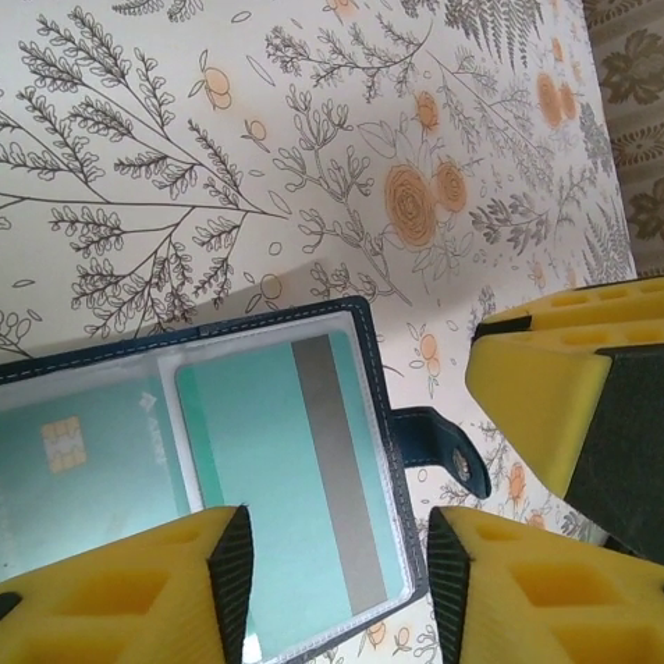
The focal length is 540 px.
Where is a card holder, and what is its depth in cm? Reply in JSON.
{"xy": [27, 464], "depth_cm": 11.6}
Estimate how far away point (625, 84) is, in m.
0.52
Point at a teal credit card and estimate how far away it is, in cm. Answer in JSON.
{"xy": [284, 443], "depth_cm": 15.6}
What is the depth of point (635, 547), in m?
0.12
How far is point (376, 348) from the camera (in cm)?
17.6
